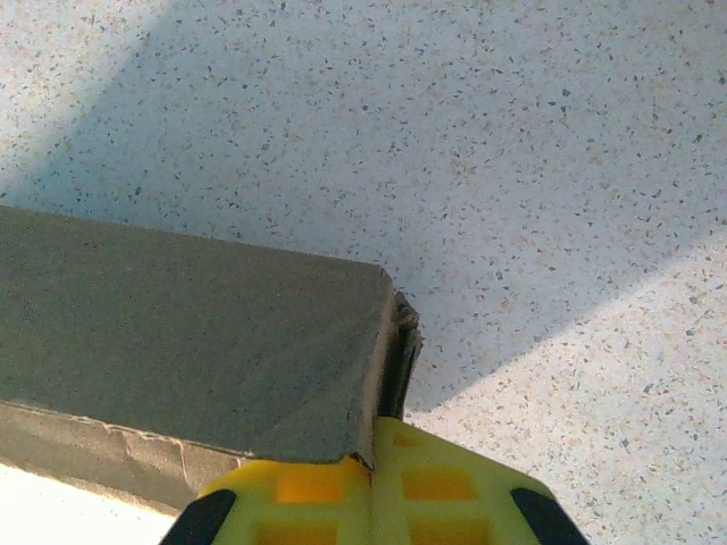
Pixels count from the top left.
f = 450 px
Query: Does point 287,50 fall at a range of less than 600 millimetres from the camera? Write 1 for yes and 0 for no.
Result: 1
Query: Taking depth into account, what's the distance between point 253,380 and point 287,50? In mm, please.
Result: About 235 millimetres
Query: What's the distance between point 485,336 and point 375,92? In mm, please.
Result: About 152 millimetres
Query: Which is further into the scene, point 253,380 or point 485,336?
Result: Point 485,336
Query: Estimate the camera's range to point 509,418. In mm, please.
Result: About 245 millimetres
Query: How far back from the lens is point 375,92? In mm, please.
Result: About 254 millimetres
